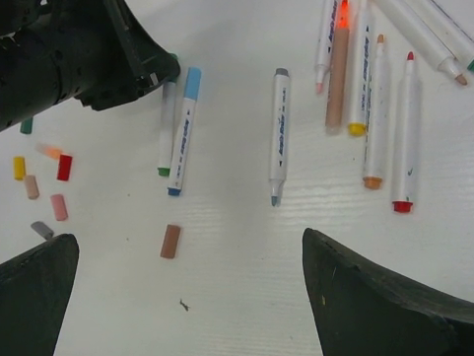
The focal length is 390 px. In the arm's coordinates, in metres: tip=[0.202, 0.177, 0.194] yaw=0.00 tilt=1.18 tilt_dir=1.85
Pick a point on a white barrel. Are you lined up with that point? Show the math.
White barrel: pixel (409, 106)
Spot straight below the gripper: (325, 258)
Error right in the picture ≈ 0.069 m
Error up in the picture ≈ 0.099 m
Picture right, in the arm's axes = (cos(yaw), sin(yaw)) = (cos(0.00), sin(0.00)) = (1.000, 0.000)
Picture up, in the arm's axes = (-sin(yaw), cos(yaw)) = (0.000, 1.000)
Move = error right × picture right + error up × picture up = 0.069 × (1.000, 0.000) + 0.099 × (0.000, 1.000) = (0.069, 0.099) m
Target = tip + move = (0.202, 0.177) + (0.069, 0.099) = (0.271, 0.276) m
Length of the move = √(0.069² + 0.099²) = 0.121 m
Lined up (within 0.02 m)? 0.121 ≥ 0.02, so no
